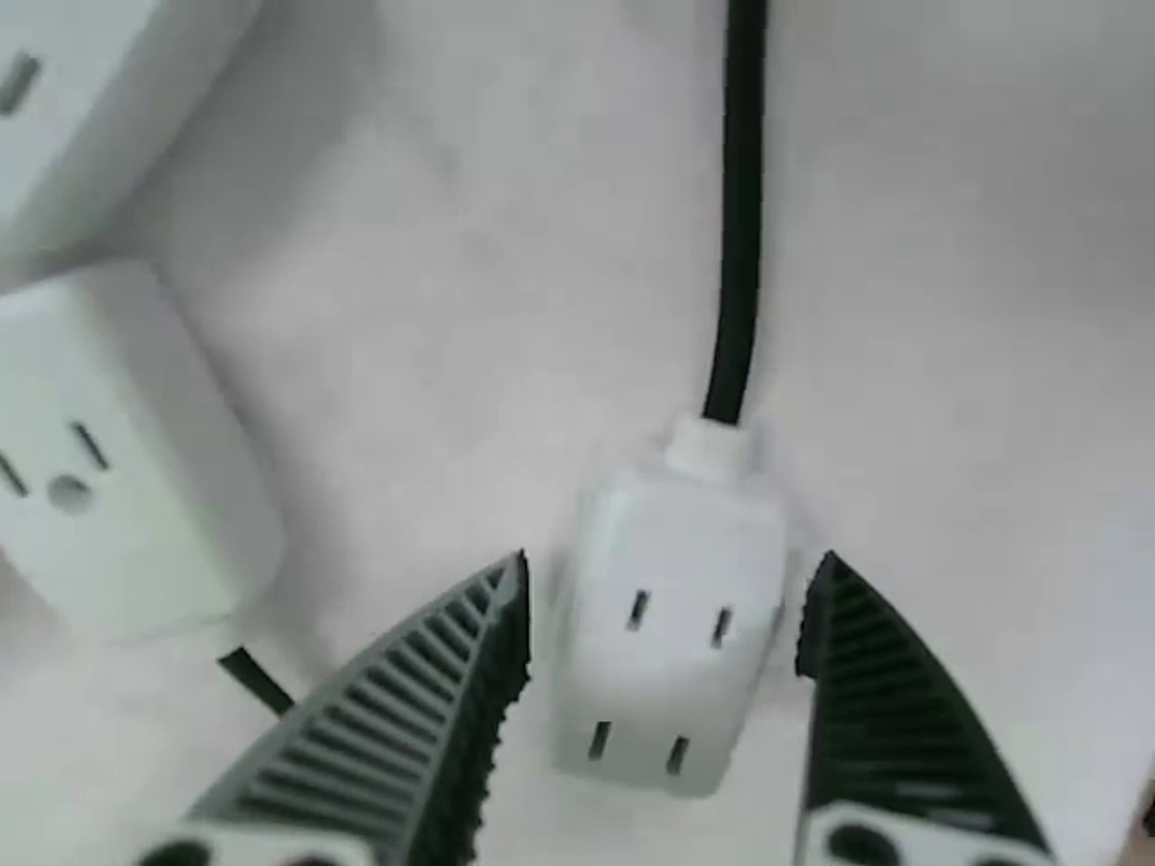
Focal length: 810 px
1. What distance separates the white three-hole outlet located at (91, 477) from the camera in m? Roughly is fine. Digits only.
0.12
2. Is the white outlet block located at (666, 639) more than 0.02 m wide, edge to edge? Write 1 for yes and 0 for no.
1
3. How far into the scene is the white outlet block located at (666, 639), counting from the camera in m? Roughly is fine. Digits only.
0.12
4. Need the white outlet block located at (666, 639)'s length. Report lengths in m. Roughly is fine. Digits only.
0.06
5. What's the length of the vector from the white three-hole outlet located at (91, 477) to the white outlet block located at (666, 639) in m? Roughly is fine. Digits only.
0.09
